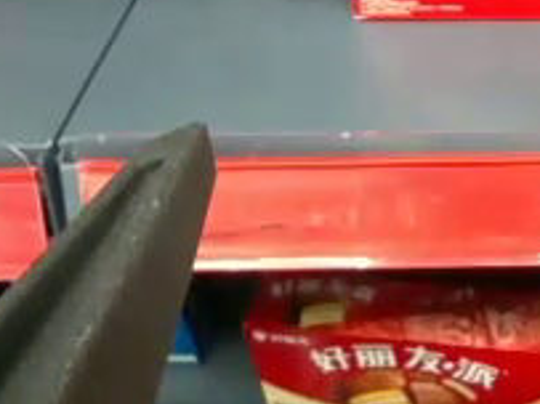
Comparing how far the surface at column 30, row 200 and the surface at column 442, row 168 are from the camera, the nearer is the surface at column 442, row 168.
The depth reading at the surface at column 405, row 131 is 33.2 centimetres.
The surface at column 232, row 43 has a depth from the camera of 40.3 centimetres.
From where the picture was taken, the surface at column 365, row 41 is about 38.6 centimetres away.
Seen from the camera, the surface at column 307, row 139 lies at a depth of 34.4 centimetres.
